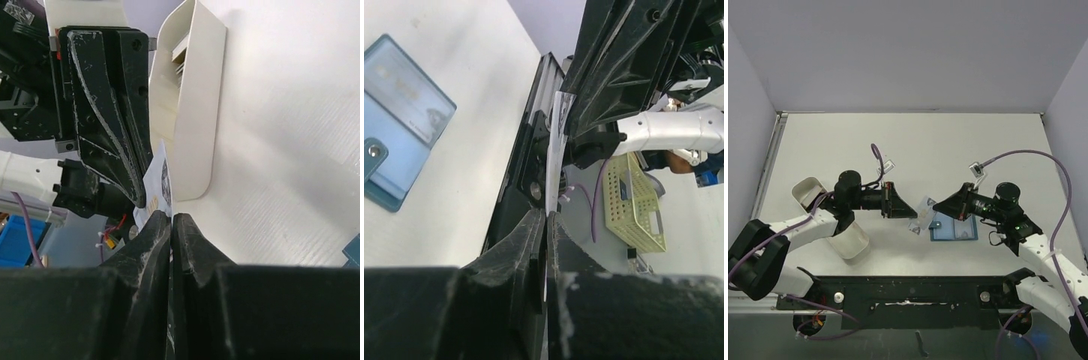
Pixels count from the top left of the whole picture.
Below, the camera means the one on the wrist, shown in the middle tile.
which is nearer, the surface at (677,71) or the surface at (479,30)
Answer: surface at (677,71)
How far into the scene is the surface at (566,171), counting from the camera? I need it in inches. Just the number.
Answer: 24.0
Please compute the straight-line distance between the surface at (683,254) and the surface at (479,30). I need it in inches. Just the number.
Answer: 86.3
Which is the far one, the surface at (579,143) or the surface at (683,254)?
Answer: surface at (683,254)
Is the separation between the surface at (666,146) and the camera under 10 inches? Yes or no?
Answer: no
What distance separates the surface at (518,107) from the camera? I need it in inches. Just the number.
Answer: 20.2
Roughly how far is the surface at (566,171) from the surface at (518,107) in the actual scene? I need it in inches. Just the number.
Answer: 6.7
